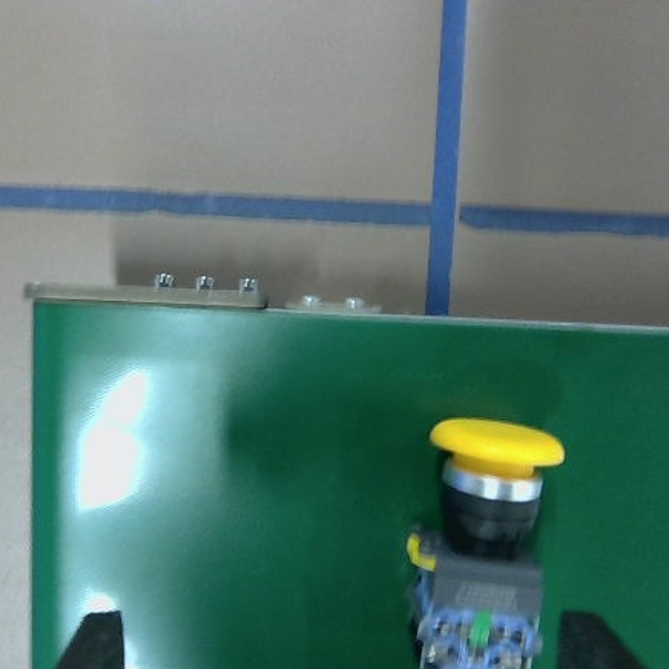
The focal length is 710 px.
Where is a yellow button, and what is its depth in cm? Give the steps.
Location: (484, 445)
Edge pixels: (429, 438), (561, 458)
Span in pixels = sqrt((561 - 429)^2 + (458 - 438)^2) = 134 px
Physical span ≈ 4.2 cm
Depth = focal length * physical span / span in pixels = 710 * 4.2 / 134 = 22.3 cm
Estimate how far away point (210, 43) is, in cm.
29.8
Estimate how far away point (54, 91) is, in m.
0.30
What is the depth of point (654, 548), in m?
0.24
